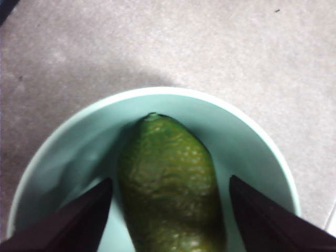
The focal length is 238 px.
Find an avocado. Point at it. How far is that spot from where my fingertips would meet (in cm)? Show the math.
Where the fingertips would meet: pixel (173, 183), depth ≈ 12.3 cm
Avocado: pixel (169, 181), depth ≈ 10.5 cm
Forward = object depth - fingertip depth = 10.5 - 12.3 = -1.8 cm
Right of the fingertips ≈ -0.2 cm
Down from the fingertips ≈ -0.5 cm
Total distance = sqrt(forward^2 + right^2 + down^2) = sqrt((-1.8)^2 + (-0.2)^2 + (-0.5)^2) = 1.9 cm
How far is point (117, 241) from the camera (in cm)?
14.9
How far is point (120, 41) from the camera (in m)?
0.159
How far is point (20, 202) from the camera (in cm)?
9.3
